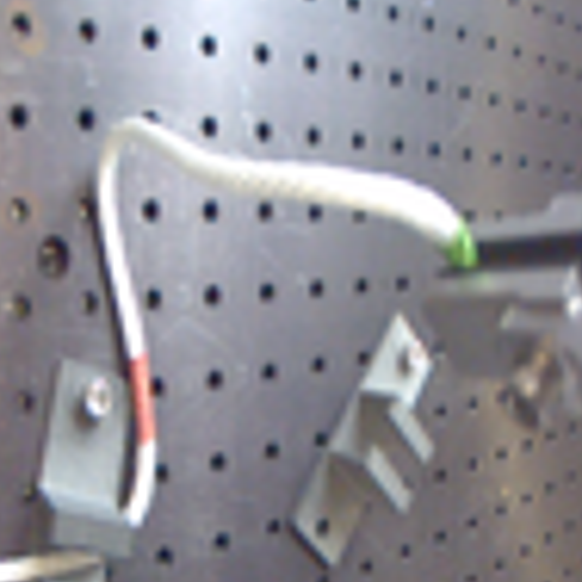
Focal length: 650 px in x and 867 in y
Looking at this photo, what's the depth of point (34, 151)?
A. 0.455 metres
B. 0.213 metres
B.
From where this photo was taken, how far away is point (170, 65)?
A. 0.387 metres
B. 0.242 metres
B.
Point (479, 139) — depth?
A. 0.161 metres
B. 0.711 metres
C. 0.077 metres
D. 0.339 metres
D.
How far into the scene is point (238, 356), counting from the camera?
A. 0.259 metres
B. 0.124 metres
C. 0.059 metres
A.
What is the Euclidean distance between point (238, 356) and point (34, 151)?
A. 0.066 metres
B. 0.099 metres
B.
